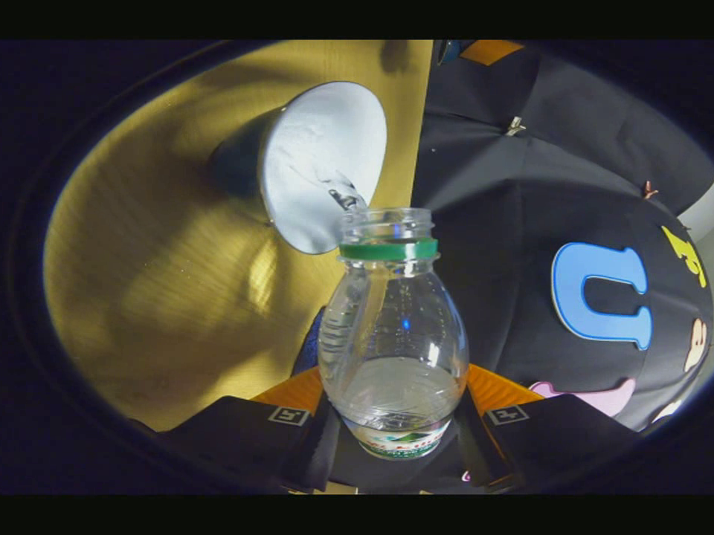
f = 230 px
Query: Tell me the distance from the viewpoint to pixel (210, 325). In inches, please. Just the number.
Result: 3.9
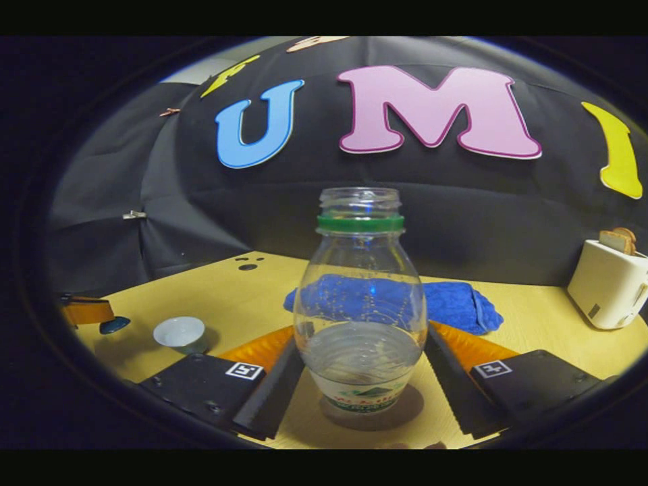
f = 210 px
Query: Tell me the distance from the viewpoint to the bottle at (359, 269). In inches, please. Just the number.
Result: 3.2
